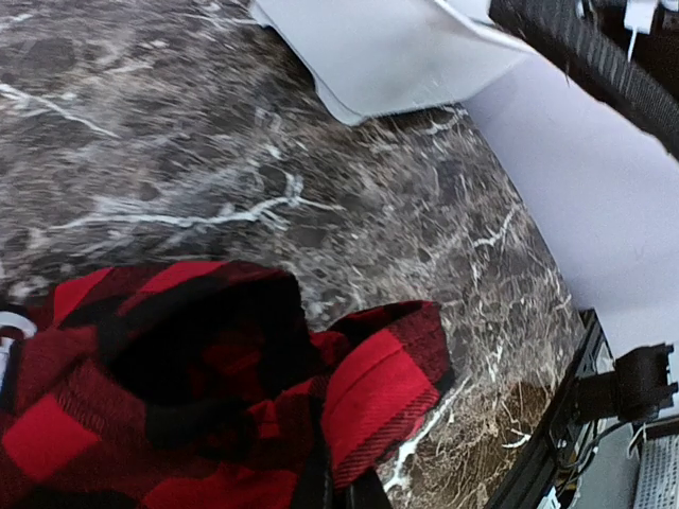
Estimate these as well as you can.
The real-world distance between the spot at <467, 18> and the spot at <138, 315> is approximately 279 millimeters.
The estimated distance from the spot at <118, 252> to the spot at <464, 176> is 400 millimeters.
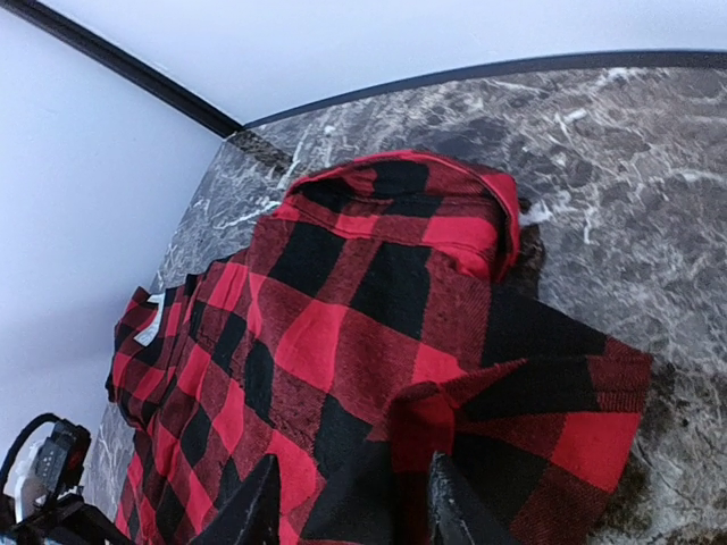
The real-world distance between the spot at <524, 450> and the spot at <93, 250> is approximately 613 millimeters.
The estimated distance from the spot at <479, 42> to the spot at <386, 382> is 210 millimeters.
